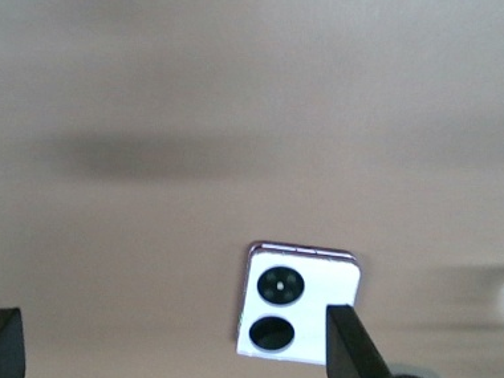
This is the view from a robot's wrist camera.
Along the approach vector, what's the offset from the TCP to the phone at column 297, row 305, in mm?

192 mm

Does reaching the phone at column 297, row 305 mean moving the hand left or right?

Right

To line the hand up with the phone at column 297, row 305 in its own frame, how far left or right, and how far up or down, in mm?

Right 76 mm and down 90 mm

